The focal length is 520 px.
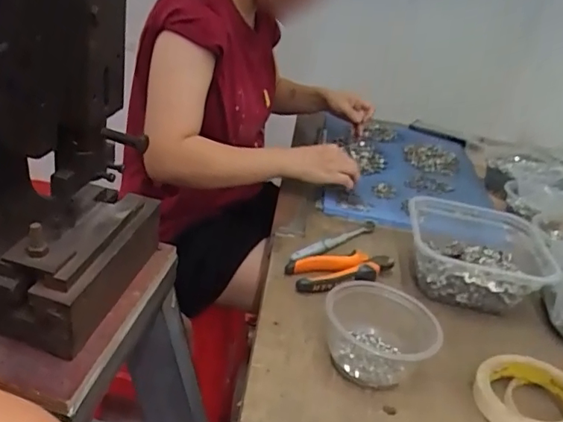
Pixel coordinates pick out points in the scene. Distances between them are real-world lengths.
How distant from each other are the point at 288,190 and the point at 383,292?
0.324m

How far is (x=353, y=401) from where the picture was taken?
50.6 cm

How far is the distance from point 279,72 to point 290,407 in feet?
3.099

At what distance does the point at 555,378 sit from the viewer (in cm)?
54.3

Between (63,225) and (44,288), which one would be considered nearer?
(44,288)

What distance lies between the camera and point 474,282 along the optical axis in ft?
2.107

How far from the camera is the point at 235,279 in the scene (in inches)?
38.11

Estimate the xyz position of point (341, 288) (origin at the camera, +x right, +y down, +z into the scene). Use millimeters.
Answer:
(66, 85, 571)

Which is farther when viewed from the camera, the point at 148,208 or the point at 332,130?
the point at 332,130

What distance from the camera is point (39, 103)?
47.4 cm

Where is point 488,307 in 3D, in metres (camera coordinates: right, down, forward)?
(0.258, 0.121, 0.663)

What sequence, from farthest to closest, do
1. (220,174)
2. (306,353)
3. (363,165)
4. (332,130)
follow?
(332,130) > (363,165) > (220,174) > (306,353)

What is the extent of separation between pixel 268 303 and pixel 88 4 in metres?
0.370

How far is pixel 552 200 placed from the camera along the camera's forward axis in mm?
906

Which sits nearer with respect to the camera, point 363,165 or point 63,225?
point 63,225

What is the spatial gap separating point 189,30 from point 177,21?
0.83 inches

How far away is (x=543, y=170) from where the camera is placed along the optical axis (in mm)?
969

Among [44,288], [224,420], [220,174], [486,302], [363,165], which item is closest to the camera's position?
[44,288]

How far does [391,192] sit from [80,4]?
623mm

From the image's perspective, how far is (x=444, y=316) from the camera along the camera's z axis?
67.7cm

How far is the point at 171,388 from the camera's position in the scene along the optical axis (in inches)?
32.19

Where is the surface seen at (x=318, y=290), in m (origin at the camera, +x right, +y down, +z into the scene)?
(0.044, 0.097, 0.636)

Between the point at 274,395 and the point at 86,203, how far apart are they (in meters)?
0.334
